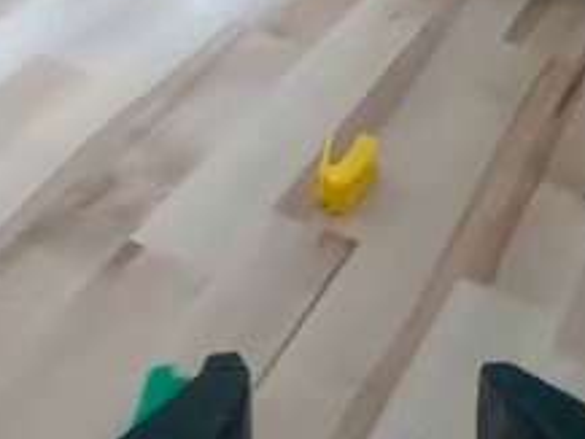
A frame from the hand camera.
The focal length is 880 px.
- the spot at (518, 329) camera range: 340 millimetres
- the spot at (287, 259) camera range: 367 millimetres
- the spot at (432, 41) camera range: 491 millimetres
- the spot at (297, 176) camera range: 406 millimetres
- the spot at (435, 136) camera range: 427 millimetres
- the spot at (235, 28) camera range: 500 millimetres
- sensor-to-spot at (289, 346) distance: 334 millimetres
